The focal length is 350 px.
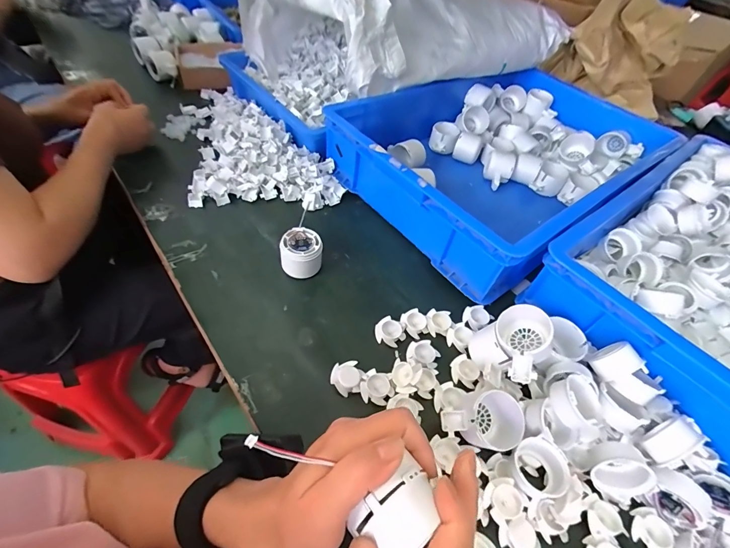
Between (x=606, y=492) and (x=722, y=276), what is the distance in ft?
1.232

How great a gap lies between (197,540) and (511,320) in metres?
0.379

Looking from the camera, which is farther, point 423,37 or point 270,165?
point 423,37

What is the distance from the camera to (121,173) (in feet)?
1.921

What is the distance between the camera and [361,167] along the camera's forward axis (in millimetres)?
605

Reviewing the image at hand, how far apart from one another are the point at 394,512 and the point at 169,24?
1.203 m

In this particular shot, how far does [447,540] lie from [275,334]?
31.8cm

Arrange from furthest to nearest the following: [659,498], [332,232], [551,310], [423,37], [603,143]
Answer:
1. [603,143]
2. [423,37]
3. [332,232]
4. [551,310]
5. [659,498]

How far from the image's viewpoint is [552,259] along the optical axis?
1.474 ft

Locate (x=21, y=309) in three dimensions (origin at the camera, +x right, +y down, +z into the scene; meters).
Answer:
(-0.523, 0.053, 0.537)

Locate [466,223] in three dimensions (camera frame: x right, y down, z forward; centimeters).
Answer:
(13.6, -6.8, 47.1)

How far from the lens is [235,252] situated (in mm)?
536

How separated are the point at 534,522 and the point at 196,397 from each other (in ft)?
3.008

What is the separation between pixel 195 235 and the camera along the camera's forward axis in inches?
21.63

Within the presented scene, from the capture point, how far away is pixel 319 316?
0.480 meters

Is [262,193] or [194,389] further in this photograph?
[194,389]

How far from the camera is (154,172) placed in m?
0.609

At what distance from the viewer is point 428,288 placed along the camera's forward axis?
52.7cm

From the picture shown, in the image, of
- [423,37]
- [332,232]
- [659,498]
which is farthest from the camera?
[423,37]

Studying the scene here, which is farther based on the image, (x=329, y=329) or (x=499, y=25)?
(x=499, y=25)

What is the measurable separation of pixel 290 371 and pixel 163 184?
1.320 ft

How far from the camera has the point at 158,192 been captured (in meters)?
0.580

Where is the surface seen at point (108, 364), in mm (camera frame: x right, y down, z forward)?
(-517, 184, 713)
